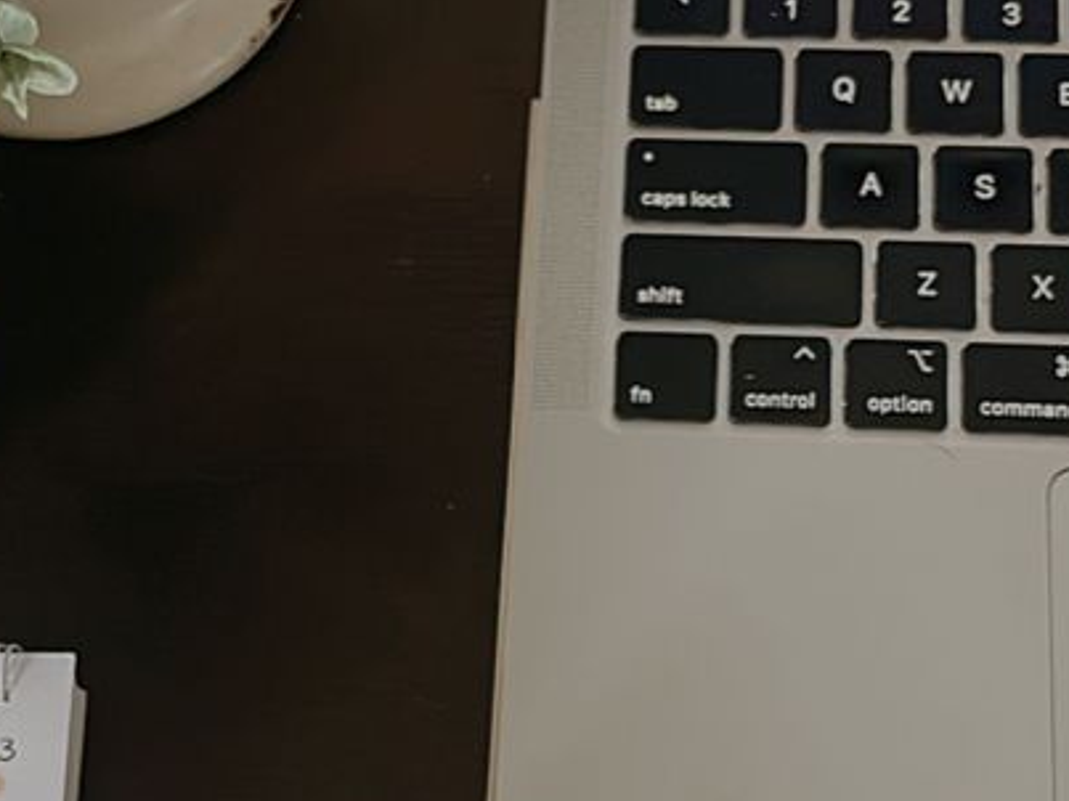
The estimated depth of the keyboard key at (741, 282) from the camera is 62.5 centimeters.
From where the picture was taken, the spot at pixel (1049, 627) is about 60.4 centimeters away.
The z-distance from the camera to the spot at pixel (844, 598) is 60.6 centimeters.
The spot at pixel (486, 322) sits 64.5 centimeters from the camera.
